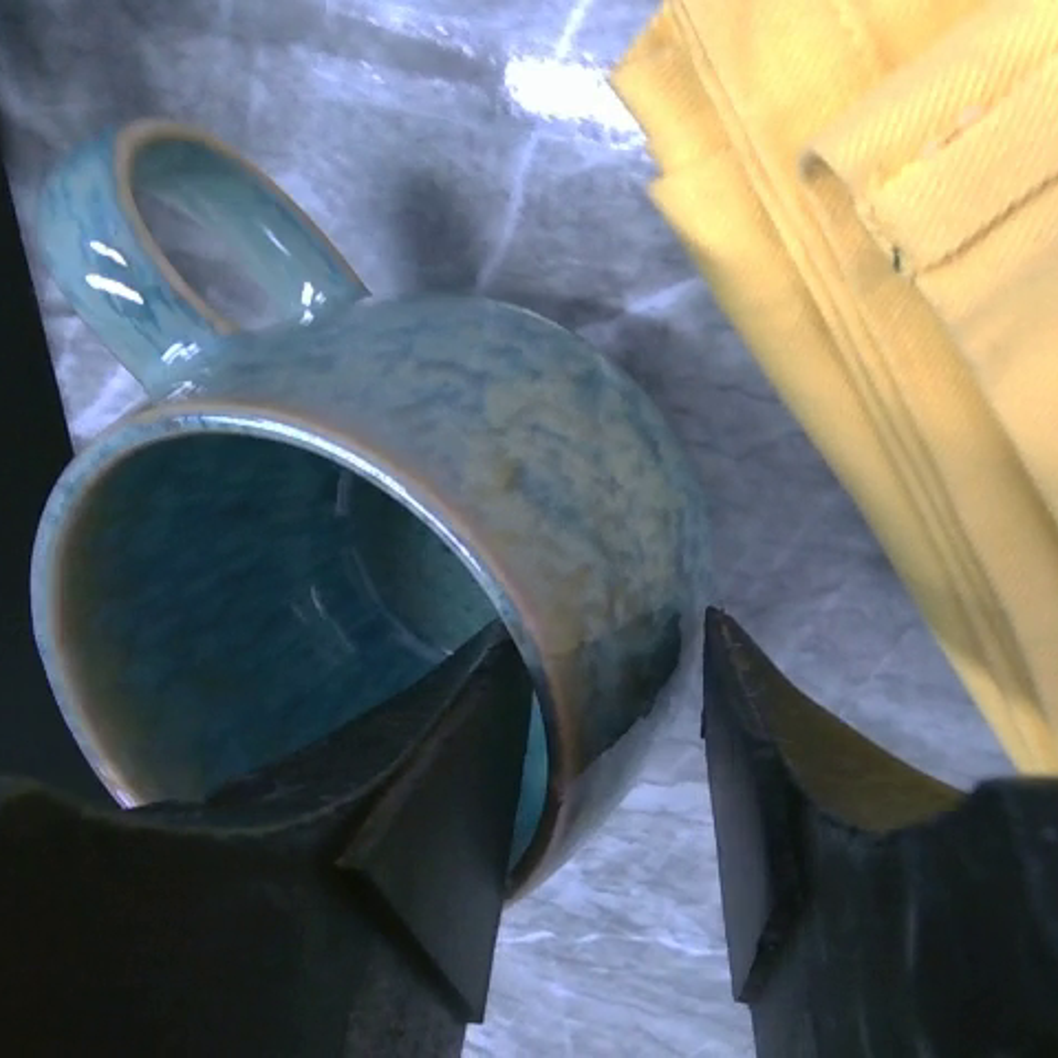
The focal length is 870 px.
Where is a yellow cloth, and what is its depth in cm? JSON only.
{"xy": [1012, 241], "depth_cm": 11.8}
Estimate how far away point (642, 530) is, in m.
0.135
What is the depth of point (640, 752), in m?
0.140
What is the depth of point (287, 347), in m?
0.124
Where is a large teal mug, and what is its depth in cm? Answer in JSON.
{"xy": [455, 479], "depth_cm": 10.9}
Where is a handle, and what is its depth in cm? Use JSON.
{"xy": [106, 263], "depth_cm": 12.0}
